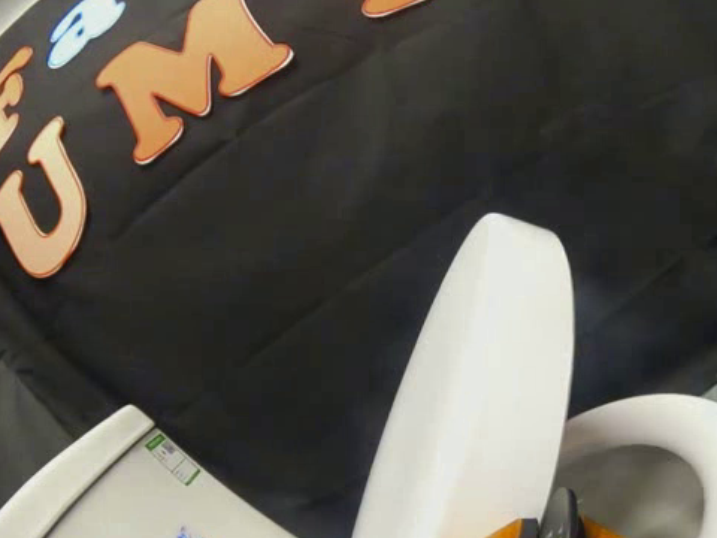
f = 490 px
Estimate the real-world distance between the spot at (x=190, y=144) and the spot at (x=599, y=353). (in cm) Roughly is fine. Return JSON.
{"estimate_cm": 98}
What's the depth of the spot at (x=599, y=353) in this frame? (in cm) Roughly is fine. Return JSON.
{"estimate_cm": 90}
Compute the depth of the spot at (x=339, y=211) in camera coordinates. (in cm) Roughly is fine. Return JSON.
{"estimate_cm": 93}
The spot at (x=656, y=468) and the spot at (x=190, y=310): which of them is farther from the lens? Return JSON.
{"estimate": "spot at (x=190, y=310)"}
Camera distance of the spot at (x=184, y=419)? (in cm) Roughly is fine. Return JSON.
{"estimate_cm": 104}
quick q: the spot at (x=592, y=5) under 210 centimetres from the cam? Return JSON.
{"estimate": true}
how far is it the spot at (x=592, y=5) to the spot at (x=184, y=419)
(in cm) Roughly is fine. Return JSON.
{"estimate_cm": 137}
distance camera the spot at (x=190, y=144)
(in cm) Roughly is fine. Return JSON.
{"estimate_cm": 93}
